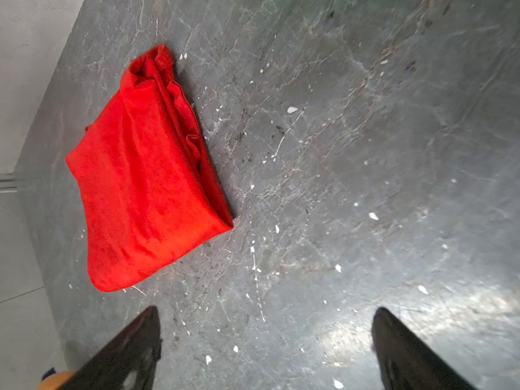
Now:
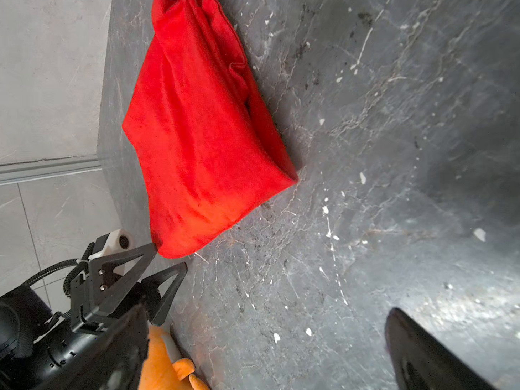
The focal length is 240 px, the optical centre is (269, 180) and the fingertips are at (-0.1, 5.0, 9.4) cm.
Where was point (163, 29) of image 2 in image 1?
[129, 93]
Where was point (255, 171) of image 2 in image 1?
[200, 218]
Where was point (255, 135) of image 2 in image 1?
[203, 191]
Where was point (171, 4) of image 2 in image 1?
[141, 81]
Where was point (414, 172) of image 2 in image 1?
[306, 228]
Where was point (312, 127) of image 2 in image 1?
[245, 189]
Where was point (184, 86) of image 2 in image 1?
[143, 140]
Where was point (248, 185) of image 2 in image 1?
[194, 228]
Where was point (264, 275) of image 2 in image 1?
[200, 303]
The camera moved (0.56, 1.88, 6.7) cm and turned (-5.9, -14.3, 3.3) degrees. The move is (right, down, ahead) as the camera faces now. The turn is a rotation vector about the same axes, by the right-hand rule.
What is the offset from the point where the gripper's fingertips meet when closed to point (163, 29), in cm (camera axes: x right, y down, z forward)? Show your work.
Match in image 1: (129, 93)
Lens distortion: small
Without the rotation = (129, 93) rotated by (5.9, 14.3, -3.3) degrees = (192, 81)
Parallax in y = 81 - 29 = 52 px
Pixels from centre = 81 - 180 = -99 px
Depth = (focal length · move down - pixels from centre · move ahead) / parallax = (240 · 1.88 - (-99) · 6.7) / 52 = (451.2 - (-663.3)) / 52 = 1114.5 / 52 = 21.4 cm
Right of the camera ≈ -9.4 cm
Down from the camera ≈ -12.7 cm
Offset = (right, down, depth) - fingertips = (-9.4, -12.7, 21.4) - (-0.1, 5.0, 9.4) = (-9.3, -17.7, 12.0) cm
If I closed now, would that point be between the fingertips? no
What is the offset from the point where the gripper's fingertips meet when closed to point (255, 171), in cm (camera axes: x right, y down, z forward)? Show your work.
Match in image 1: (200, 218)
Lens distortion: small, but non-square pixels can throw off triangulation
Depth by eye ≈ 17.5 cm
Right of the camera = (x - centre x) · depth / focal length = (255 - 269) · 17.5 / 240 = -1.0 cm
Down from the camera = (y - centre y) · depth / focal length = (171 - 180) · 17.5 / 240 = -0.7 cm
Offset = (right, down, depth) - fingertips = (-1.0, -0.7, 17.5) - (-0.1, 5.0, 9.4) = (-0.9, -5.7, 8.1) cm
If I closed now, would that point be between the fingertips? no
